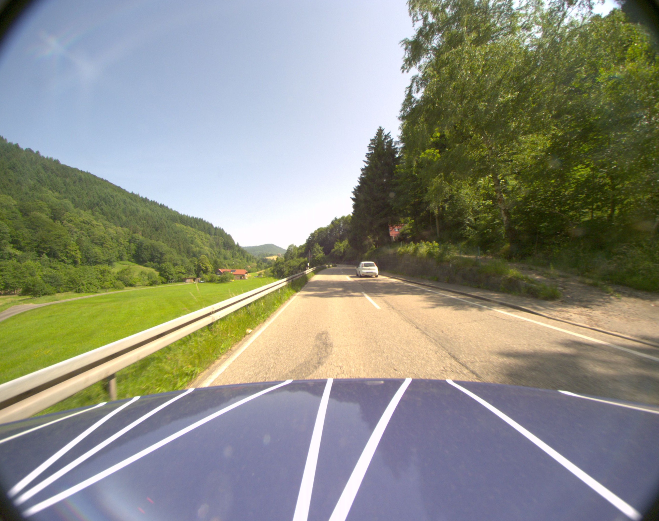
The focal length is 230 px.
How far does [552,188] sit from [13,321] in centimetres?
8063

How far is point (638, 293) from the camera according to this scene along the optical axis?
23.6ft

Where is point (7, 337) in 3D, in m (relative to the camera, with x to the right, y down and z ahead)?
(-47.06, 10.77, 33.70)

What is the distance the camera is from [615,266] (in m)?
8.38

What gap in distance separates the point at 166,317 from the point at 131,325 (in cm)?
619

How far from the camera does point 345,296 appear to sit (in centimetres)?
1074

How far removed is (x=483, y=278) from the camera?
10623 mm

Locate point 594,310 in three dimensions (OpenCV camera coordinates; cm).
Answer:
(705, 127, 619)

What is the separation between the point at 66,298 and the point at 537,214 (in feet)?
364

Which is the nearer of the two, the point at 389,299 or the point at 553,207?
the point at 389,299

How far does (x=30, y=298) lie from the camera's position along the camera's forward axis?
2751 inches

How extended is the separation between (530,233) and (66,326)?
62876 millimetres

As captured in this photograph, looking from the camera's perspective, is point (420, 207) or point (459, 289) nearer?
point (459, 289)

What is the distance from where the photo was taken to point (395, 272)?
24.7 meters

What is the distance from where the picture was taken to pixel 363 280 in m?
18.0

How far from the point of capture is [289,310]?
8127mm

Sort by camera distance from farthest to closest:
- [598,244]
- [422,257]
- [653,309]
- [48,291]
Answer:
[48,291] → [422,257] → [598,244] → [653,309]

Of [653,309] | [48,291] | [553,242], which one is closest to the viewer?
[653,309]

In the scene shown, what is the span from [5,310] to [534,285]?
306 feet

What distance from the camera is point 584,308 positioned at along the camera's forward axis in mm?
6481

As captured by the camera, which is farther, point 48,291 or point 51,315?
point 48,291

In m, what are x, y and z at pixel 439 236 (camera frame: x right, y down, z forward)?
(13.02, -3.13, 27.72)

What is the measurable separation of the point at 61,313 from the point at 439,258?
75683mm
